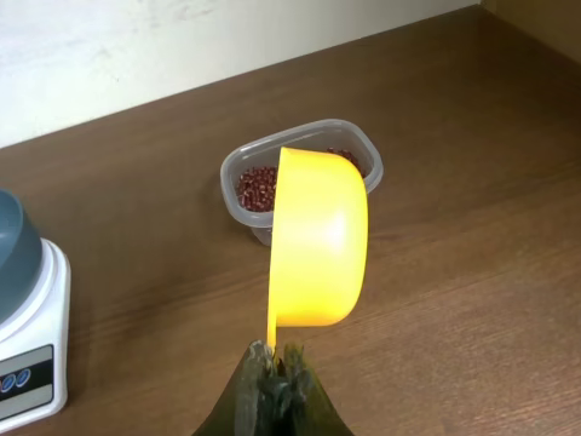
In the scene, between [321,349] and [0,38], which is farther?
[0,38]

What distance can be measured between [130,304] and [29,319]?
0.096 m

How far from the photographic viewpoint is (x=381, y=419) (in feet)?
1.029

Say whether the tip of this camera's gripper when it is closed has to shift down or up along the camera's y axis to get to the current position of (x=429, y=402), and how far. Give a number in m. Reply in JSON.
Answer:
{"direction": "down", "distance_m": 0.114}

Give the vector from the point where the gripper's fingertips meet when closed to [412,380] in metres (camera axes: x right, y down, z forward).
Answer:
(0.104, 0.101, 0.235)

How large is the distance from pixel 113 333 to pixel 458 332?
1.087ft

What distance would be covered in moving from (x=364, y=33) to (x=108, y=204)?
1.713 feet

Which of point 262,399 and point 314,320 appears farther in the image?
point 314,320

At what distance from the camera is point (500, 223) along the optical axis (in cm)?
41.7

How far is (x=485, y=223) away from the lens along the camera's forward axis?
0.419 m

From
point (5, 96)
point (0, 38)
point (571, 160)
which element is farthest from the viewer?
point (5, 96)

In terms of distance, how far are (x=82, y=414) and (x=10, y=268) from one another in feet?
0.482

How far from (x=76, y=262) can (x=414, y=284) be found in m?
0.383

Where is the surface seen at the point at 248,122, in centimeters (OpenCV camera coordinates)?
(-6.3, -14.3, 59.1)

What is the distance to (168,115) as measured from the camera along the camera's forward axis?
2.077 feet

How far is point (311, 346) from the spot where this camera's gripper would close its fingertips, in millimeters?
277

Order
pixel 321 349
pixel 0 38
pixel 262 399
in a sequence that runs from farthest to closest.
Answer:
pixel 0 38 → pixel 321 349 → pixel 262 399

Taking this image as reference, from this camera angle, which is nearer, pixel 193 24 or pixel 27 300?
pixel 27 300

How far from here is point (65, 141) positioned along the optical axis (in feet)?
2.060

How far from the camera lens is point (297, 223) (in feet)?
0.309

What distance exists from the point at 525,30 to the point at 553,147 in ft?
0.958

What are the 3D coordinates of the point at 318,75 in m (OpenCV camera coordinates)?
(0.046, -0.234, 0.646)

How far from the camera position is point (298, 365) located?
0.256 ft

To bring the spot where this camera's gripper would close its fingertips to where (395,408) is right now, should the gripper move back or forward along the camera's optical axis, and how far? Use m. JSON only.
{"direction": "forward", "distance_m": 0.223}

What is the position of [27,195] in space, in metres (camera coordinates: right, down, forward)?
(-0.380, -0.032, 0.552)

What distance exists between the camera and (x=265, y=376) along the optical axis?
7.6cm

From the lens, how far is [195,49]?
0.629 metres
